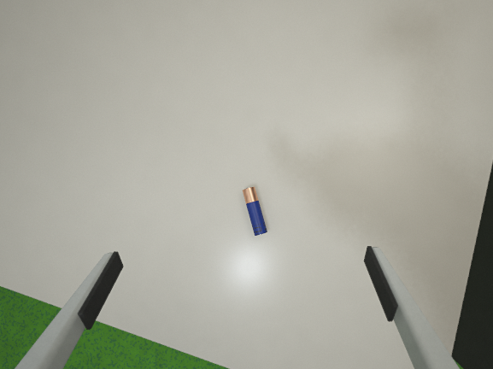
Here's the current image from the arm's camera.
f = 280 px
Compute the left/right, up/down and forward/back components of the move to the spot at pixel [373, 18], in the hand frame. [metres] Roughly is fine.
Answer:
Right 0.18 m, up 0.08 m and forward 0.38 m
I'd like the distance from the camera to the battery. [metres] Roughly is fine.
Answer:
Roughly 0.38 m
Find: distance between gripper tips and the spot at pixel [276, 4]. [metres] Roughly is fine.
Answer:
Roughly 0.43 m
How much left-right adjustment before the fingers are lined up with the spot at pixel [331, 331]? [metres] Roughly is fine.
Answer:
Right 0.10 m
How much does the wrist need to advance for the fingertips to be even with the spot at pixel [331, 331]? [metres] Roughly is fine.
Answer:
Roughly 0.12 m
